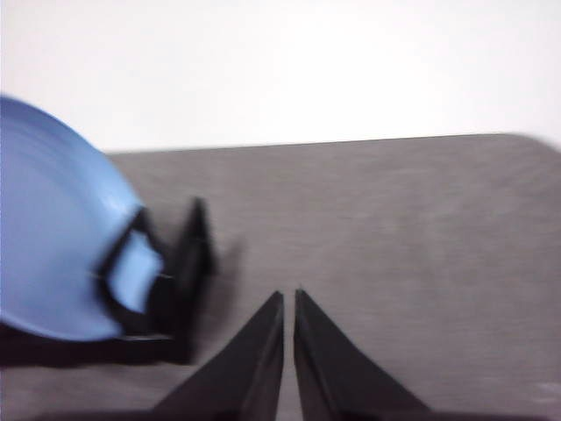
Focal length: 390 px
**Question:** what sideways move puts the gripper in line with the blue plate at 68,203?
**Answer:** The side-to-side move that centers the gripper on the blue plate at 68,203 is 19.3 cm left.

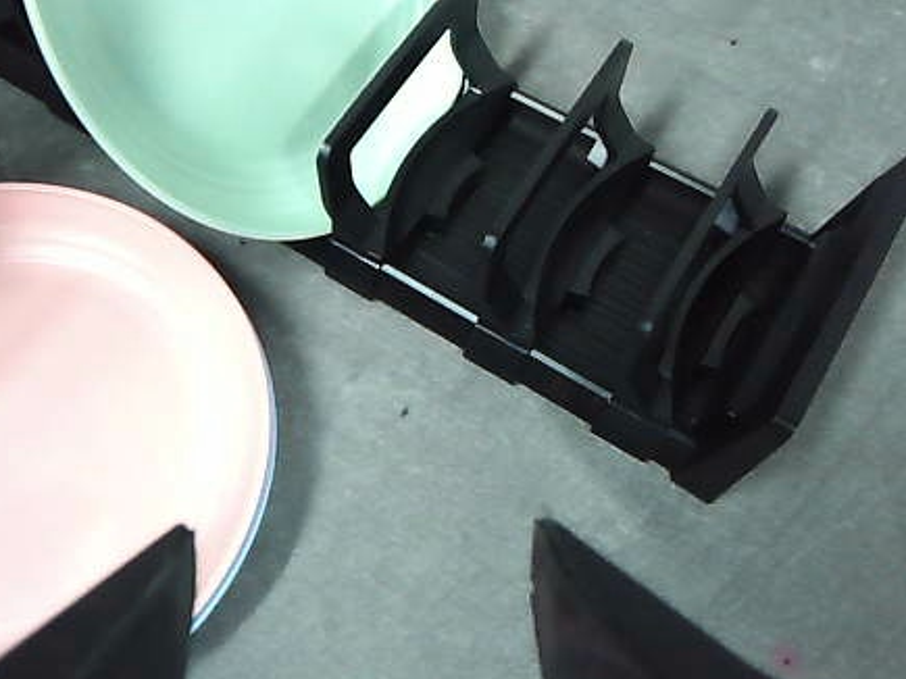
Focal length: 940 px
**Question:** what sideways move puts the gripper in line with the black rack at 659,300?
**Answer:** The side-to-side move that centers the gripper on the black rack at 659,300 is 9.6 cm right.

